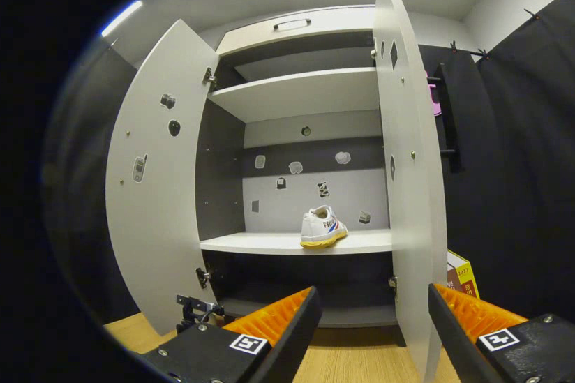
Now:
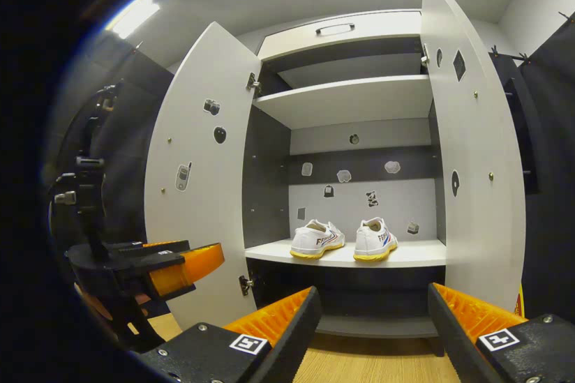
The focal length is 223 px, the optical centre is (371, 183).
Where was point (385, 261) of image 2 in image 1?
[332, 248]
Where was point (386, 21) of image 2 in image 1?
[342, 16]
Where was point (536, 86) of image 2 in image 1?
[492, 80]
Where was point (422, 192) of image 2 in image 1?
[372, 182]
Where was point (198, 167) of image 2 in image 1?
[153, 160]
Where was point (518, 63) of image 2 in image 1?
[476, 59]
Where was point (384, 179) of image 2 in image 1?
[334, 170]
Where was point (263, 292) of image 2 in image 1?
[222, 285]
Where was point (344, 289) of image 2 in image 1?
[296, 277]
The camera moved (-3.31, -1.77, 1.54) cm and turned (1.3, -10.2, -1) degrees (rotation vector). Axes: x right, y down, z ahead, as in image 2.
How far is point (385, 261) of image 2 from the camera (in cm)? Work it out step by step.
In image 1: (332, 248)
Lens distortion: too large to triangulate
Depth by eye ≈ 41.6 cm
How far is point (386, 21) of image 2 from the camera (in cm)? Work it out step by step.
In image 1: (342, 16)
Lens distortion: too large to triangulate
Depth by eye ≈ 47.8 cm
